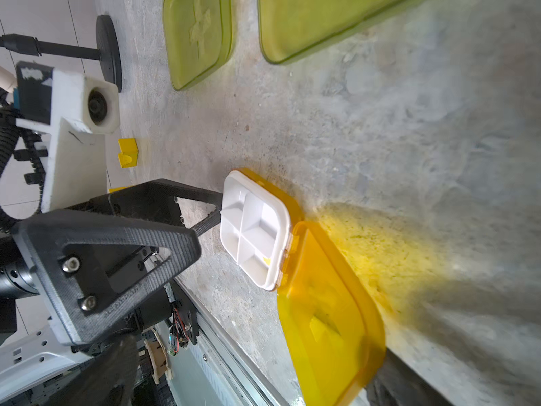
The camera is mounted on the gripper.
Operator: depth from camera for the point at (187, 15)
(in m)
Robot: About 0.193 metres from the camera.
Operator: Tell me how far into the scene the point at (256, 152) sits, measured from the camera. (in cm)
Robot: 16.2 centimetres, roughly.
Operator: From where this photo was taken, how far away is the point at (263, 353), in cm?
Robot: I'd estimate 21.0 centimetres.
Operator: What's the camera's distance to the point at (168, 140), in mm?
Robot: 291 millimetres or so.
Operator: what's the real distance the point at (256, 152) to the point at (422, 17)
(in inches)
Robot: Estimated: 4.0 inches.
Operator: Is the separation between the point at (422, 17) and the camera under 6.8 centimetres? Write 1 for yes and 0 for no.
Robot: 0
